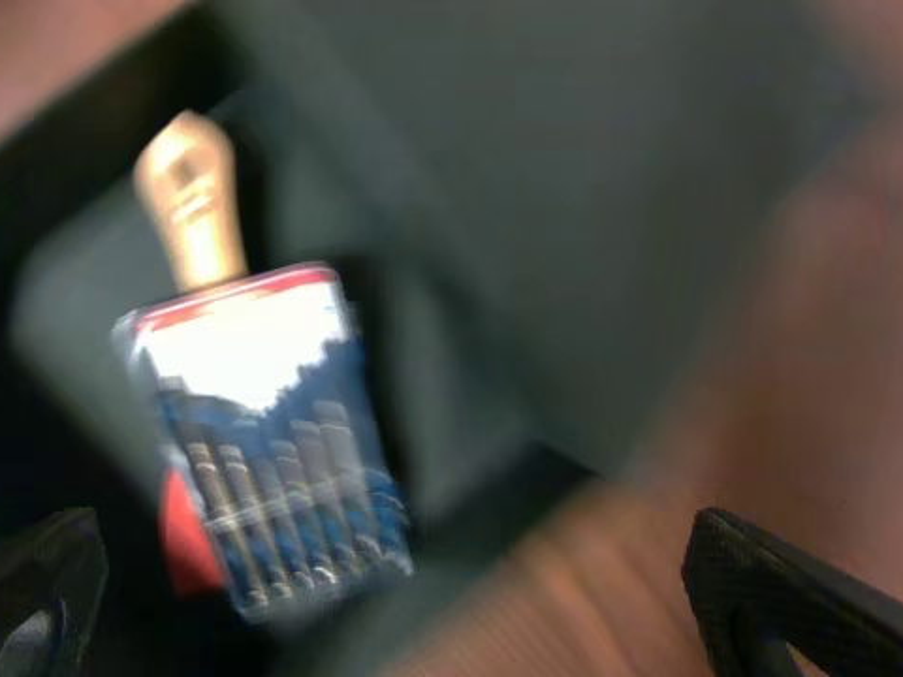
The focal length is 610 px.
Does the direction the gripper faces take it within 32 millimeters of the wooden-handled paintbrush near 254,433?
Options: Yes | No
No
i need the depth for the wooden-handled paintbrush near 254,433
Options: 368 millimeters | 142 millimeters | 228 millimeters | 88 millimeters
228 millimeters
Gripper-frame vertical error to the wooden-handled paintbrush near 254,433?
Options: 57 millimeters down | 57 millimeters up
57 millimeters down
